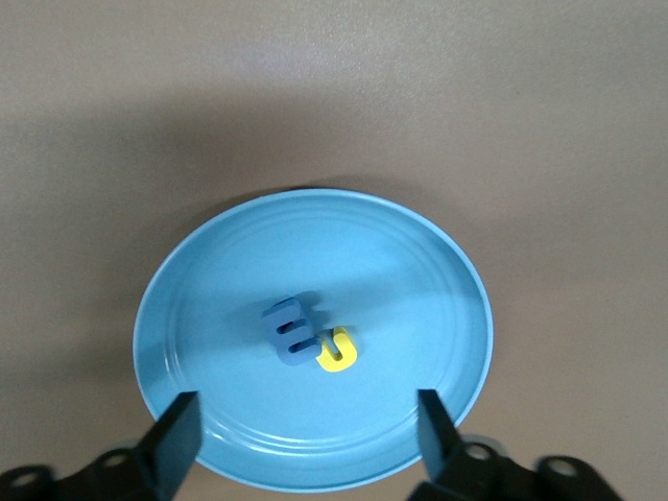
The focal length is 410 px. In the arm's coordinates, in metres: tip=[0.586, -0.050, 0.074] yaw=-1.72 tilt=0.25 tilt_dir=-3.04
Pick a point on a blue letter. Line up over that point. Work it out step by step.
Blue letter: at (290, 331)
Where the gripper would land: (307, 317)
Gap right in the picture: about -0.009 m
Gap up in the picture: about -0.005 m
Picture right, in the arm's axes = (cos(yaw), sin(yaw)) = (cos(-1.72), sin(-1.72)) = (-0.149, -0.989)
Picture up, in the arm's axes = (-sin(yaw), cos(yaw)) = (0.989, -0.149)
Move = gap right * picture right + gap up * picture up = -0.009 * (-0.149, -0.989) + (-0.005) * (0.989, -0.149) = (-0.004, 0.010) m
Target = tip + move = (0.586, -0.050) + (-0.004, 0.010) = (0.582, -0.040) m
Length of the move = sqrt((-0.004)^2 + 0.010^2) = 0.011 m
Lined up before the move (within 0.02 m)? 0.011 < 0.02, so yes
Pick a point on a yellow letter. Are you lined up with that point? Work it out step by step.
Yellow letter: at (336, 351)
Where the gripper would land: (307, 317)
Gap right in the picture: about 0.016 m
Gap up in the picture: about -0.028 m
Picture right, in the arm's axes = (cos(yaw), sin(yaw)) = (cos(-1.72), sin(-1.72)) = (-0.149, -0.989)
Picture up, in the arm's axes = (-sin(yaw), cos(yaw)) = (0.989, -0.149)
Move = gap right * picture right + gap up * picture up = 0.016 * (-0.149, -0.989) + (-0.028) * (0.989, -0.149) = (-0.030, -0.012) m
Target = tip + move = (0.586, -0.050) + (-0.030, -0.012) = (0.556, -0.062) m
Length of the move = sqrt((-0.030)^2 + (-0.012)^2) = 0.032 m
Lined up (within 0.02 m)? 0.032 >= 0.02, so no
